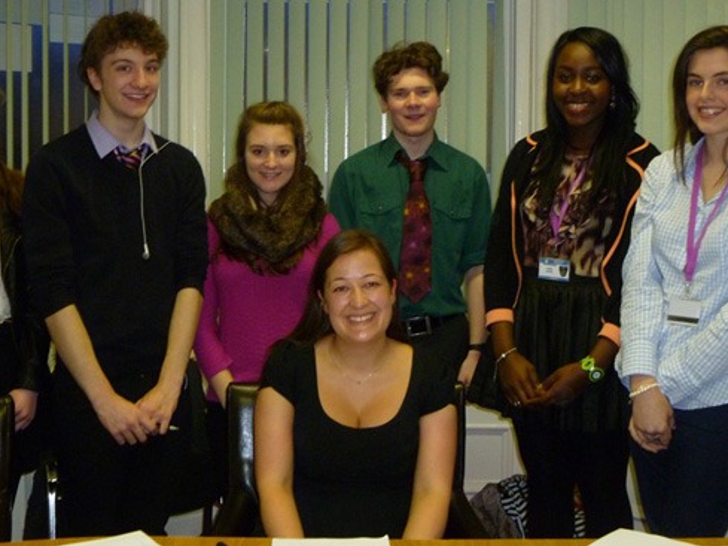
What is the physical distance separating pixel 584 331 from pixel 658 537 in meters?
1.00

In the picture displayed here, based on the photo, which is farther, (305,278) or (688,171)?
(305,278)

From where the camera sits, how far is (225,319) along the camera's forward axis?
3.07 meters

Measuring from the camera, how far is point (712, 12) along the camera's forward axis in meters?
4.30

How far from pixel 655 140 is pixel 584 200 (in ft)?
5.85

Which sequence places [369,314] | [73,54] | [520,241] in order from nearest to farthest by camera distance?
[369,314]
[520,241]
[73,54]

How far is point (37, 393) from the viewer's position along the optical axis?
2.85 meters

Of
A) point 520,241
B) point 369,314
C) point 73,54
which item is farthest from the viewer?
point 73,54

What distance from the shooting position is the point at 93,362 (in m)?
2.64

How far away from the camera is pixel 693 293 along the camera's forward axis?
7.84ft

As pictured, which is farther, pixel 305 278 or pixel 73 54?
pixel 73 54

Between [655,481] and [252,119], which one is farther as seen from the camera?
[252,119]

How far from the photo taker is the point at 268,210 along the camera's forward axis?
3066 mm

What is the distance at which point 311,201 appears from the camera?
3.07 meters

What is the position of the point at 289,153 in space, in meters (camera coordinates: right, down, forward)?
(-0.22, -0.36, 3.07)

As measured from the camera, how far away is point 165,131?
14.0 ft

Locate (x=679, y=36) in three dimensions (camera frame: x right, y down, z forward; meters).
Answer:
(1.33, -0.99, 4.32)

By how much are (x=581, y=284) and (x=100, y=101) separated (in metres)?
1.42

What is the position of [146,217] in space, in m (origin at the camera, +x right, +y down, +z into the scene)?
(-0.59, -0.15, 2.73)

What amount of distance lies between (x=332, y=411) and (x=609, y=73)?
121 cm

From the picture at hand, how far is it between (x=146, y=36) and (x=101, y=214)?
52 centimetres

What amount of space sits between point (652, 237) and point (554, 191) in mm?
400

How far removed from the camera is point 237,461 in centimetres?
249
